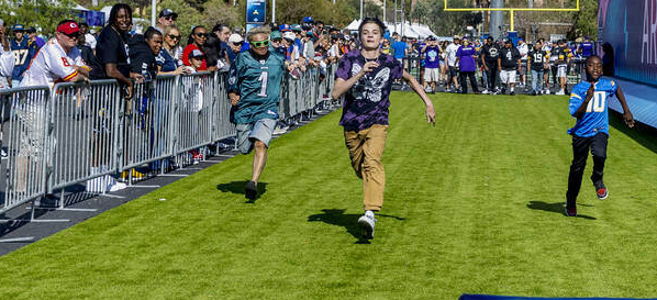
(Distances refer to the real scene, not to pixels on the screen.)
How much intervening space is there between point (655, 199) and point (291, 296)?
6.07 m

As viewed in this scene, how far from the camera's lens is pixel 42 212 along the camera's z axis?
1003cm

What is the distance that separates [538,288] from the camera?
6880mm

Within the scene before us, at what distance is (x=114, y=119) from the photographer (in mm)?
11109

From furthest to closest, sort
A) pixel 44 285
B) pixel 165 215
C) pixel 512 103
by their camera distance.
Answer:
1. pixel 512 103
2. pixel 165 215
3. pixel 44 285

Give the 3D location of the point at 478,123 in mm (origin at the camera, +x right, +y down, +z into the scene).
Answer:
(3364, -588, 21302)

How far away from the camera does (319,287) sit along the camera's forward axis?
6921 millimetres

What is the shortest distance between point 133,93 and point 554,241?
17.9 ft

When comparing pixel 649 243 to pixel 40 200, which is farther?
pixel 40 200

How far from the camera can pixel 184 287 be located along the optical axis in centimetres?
695

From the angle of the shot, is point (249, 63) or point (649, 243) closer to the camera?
point (649, 243)

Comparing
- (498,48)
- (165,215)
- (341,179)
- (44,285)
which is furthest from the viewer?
(498,48)

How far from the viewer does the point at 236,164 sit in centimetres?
1440

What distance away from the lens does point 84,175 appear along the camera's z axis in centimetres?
1042

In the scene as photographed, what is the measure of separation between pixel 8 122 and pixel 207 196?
10.0 feet

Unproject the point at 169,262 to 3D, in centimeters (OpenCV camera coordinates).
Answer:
(-125, 89, 778)

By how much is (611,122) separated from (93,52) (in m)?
14.9

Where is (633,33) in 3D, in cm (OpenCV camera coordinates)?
(764, -291, 2344)

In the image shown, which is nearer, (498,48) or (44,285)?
(44,285)

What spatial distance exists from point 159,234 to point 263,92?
262cm

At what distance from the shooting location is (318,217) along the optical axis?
983 centimetres

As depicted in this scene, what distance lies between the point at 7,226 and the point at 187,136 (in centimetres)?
470

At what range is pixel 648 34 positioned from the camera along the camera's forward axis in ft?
69.7
